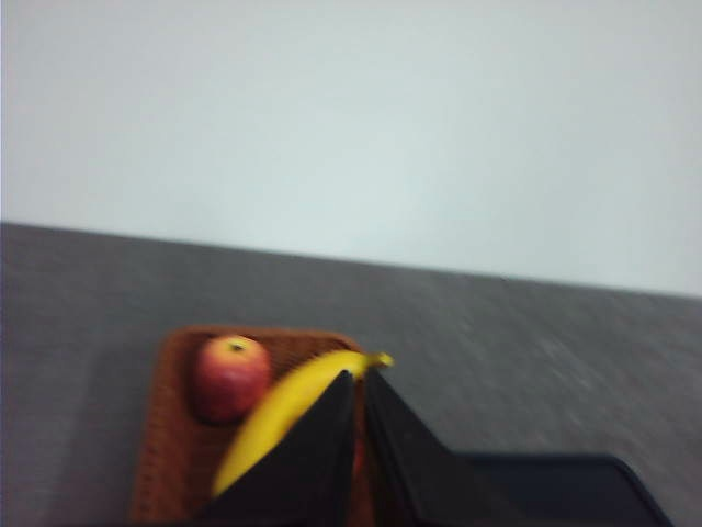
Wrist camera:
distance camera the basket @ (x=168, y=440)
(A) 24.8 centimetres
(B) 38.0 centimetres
(B) 38.0 centimetres
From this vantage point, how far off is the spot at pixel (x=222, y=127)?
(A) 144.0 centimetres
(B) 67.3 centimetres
(B) 67.3 centimetres
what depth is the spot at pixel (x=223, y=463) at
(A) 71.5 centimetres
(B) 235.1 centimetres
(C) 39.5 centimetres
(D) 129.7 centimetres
(C) 39.5 centimetres
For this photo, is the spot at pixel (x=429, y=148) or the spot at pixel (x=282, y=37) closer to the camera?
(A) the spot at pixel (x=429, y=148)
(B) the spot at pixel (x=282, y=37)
(B) the spot at pixel (x=282, y=37)
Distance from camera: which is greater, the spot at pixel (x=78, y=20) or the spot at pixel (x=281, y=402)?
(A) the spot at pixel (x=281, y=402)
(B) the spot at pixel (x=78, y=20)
(B) the spot at pixel (x=78, y=20)
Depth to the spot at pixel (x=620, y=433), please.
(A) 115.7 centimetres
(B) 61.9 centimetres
(B) 61.9 centimetres
